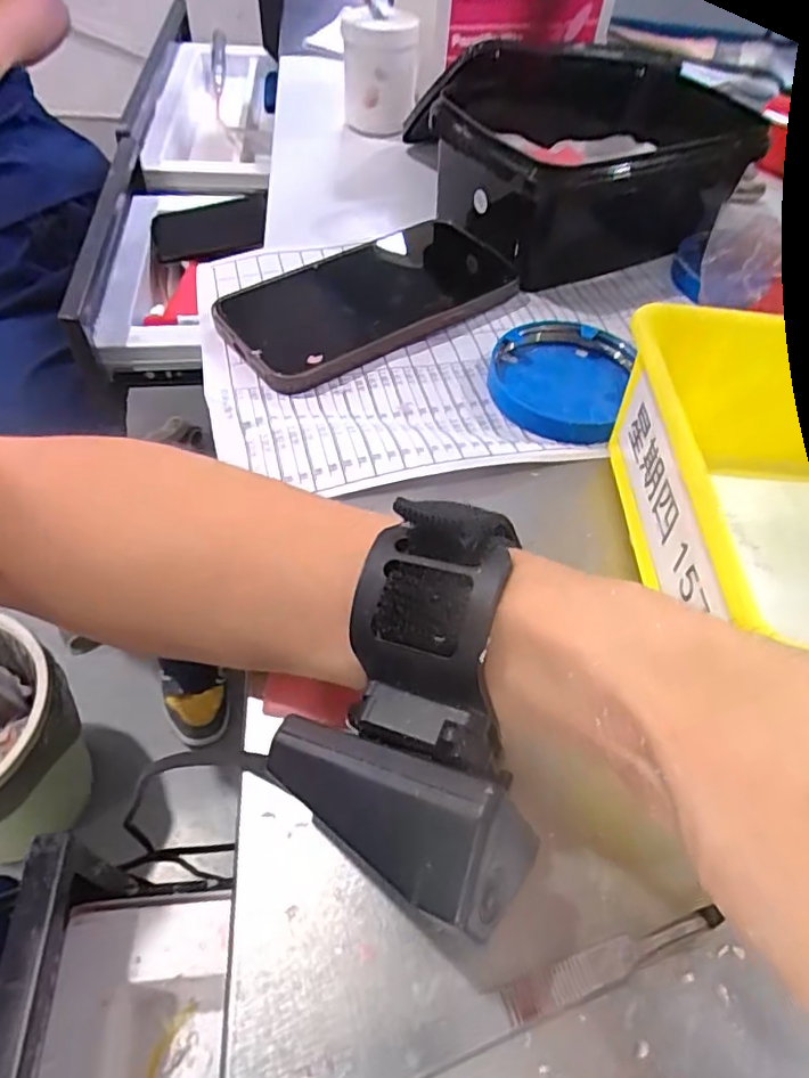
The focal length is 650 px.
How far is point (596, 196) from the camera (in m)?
0.363
